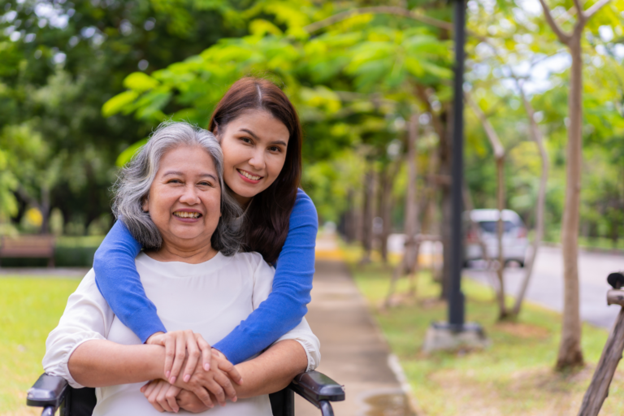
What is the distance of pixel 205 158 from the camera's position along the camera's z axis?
2076mm

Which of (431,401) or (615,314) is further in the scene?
(615,314)

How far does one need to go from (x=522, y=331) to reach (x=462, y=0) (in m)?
4.07

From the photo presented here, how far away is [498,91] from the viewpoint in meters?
10.5

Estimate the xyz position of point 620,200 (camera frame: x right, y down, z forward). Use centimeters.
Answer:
(335, -8, 630)

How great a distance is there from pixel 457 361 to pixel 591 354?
1.22 m

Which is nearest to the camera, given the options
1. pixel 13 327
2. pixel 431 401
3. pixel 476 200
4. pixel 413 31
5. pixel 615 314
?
pixel 13 327

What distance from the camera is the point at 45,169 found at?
1705 centimetres

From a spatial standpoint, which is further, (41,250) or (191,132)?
(41,250)

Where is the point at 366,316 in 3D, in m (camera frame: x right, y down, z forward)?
(0.85, 1.68, 8.99)

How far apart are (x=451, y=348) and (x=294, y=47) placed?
11.8ft

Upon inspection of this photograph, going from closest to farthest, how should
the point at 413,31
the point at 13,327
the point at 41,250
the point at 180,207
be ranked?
the point at 180,207
the point at 13,327
the point at 413,31
the point at 41,250

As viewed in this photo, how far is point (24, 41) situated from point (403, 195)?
91.2ft

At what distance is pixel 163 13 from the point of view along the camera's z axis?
875 cm

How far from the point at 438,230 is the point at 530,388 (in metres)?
14.3

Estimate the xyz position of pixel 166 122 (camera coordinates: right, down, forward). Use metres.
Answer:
(-0.57, -0.34, 2.27)

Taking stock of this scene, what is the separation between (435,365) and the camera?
18.9 ft

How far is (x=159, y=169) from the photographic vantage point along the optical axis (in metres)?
2.06

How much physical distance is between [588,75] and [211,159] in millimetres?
5016

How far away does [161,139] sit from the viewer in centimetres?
208

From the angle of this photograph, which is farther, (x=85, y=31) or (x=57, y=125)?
(x=57, y=125)

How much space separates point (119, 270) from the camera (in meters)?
1.94

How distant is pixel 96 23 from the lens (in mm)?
9125
